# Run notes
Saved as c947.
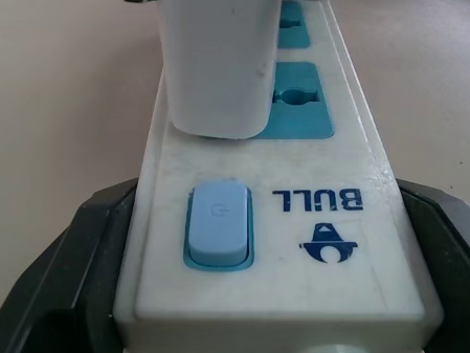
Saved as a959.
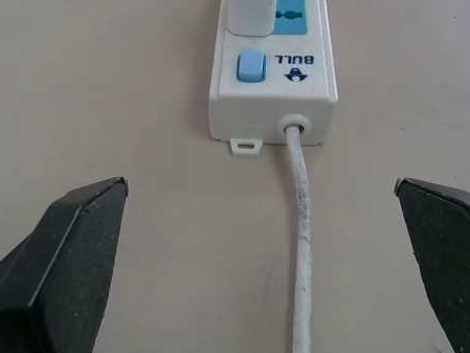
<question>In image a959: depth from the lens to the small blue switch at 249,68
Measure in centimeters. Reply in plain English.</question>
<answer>18.4 cm.</answer>
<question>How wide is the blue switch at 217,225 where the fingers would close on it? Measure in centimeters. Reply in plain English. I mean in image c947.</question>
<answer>Approximately 1.2 cm.</answer>
